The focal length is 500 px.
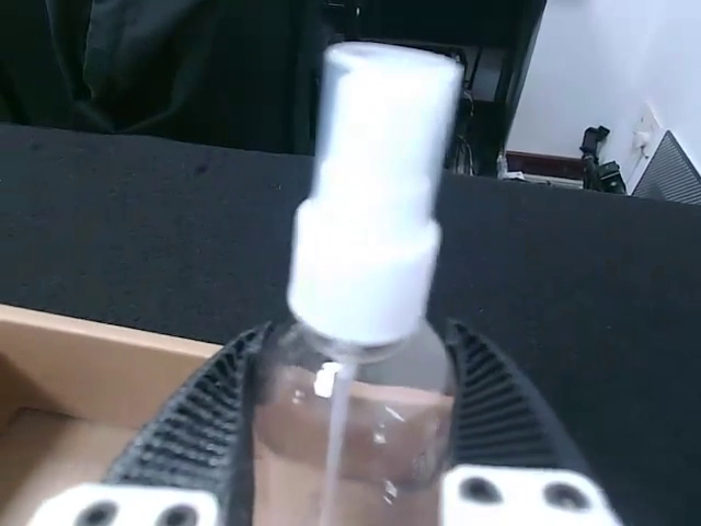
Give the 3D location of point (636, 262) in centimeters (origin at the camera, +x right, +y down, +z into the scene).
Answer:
(14.0, 0.2, 23.9)

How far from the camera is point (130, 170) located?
28.7 centimetres

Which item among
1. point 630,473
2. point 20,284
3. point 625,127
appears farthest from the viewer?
point 625,127

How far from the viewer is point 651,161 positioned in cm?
93.8

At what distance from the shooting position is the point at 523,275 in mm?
231

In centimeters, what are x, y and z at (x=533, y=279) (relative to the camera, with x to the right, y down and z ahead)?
(8.7, 1.0, 22.9)

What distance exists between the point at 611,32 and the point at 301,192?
1.121 metres

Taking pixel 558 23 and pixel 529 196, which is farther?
pixel 558 23

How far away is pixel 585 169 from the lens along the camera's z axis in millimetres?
1168

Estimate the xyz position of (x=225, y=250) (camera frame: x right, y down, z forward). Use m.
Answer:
(-0.059, -0.004, 0.246)

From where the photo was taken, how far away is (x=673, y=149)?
0.874 m

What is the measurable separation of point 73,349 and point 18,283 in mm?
90

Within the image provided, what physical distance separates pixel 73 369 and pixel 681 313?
0.245 m

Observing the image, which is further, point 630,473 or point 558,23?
point 558,23

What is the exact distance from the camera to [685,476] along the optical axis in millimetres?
167

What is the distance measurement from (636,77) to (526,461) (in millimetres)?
1246

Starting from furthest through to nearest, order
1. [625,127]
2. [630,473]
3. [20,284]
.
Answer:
[625,127] → [20,284] → [630,473]

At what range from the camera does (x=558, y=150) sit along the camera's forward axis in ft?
4.126

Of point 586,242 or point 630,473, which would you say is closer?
point 630,473

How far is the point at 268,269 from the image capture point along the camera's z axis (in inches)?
9.39

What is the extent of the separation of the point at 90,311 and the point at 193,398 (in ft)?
0.478

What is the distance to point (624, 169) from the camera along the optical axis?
105.1 cm

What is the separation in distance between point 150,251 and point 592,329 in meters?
0.204
